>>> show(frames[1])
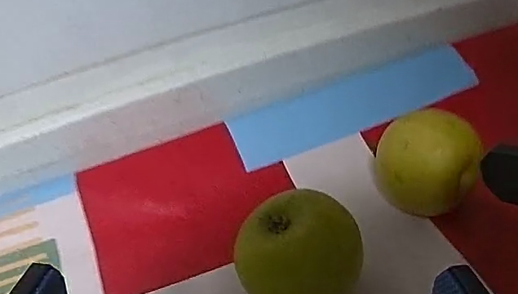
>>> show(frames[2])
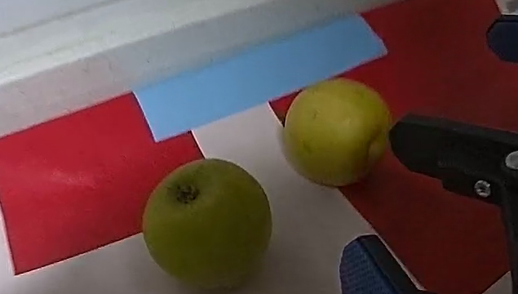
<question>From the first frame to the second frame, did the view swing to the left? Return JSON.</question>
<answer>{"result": "no"}</answer>
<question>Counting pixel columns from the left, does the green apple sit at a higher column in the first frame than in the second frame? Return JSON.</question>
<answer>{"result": "yes"}</answer>
